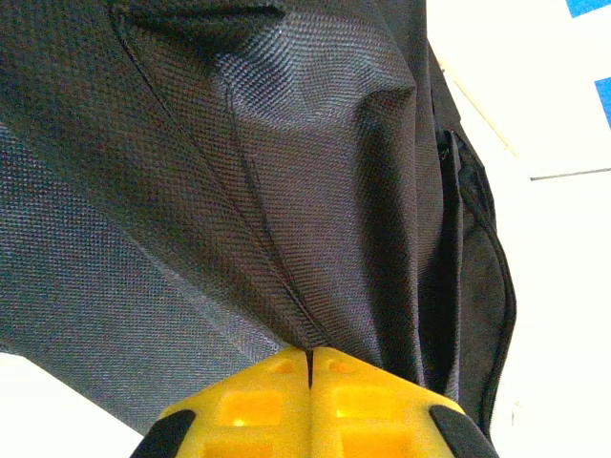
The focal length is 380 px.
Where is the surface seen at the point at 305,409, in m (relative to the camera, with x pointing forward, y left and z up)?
(0.064, 0.000, -0.031)

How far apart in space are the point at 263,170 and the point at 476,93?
54.1cm

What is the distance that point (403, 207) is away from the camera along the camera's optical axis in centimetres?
12.5

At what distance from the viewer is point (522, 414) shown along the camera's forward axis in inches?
26.37

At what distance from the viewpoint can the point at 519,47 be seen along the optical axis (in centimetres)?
44.6

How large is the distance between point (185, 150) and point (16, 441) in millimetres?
158

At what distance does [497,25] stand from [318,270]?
44.7 centimetres

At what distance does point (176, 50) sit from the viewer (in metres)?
0.085

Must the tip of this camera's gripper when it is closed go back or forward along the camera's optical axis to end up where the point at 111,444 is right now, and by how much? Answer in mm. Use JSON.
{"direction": "forward", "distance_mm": 86}

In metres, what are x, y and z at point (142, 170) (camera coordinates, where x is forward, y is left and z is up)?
(0.079, 0.034, 0.012)

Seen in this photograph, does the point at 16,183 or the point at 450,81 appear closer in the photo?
the point at 16,183

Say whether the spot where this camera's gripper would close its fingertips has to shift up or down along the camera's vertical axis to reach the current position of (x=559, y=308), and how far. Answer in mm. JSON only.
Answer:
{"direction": "down", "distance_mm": 112}

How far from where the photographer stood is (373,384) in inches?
2.84

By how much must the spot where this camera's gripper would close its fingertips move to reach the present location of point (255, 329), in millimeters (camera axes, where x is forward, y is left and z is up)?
(7, 15, 8)

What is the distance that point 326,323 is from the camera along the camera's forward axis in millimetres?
110

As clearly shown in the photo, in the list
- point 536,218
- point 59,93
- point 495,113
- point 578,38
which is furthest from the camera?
point 536,218

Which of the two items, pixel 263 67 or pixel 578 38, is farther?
pixel 578 38

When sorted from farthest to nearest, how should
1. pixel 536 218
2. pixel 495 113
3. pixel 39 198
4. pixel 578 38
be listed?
pixel 536 218, pixel 495 113, pixel 578 38, pixel 39 198

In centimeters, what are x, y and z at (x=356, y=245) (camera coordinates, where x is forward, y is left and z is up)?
(12.6, -1.7, -0.6)

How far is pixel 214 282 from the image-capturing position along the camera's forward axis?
92 millimetres

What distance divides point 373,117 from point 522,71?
47.7 cm

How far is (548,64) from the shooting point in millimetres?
465

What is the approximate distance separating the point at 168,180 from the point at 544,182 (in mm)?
848

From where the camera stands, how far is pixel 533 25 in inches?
16.26

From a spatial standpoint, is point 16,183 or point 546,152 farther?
point 546,152

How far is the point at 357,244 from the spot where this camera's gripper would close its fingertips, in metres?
0.047

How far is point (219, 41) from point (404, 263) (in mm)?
86
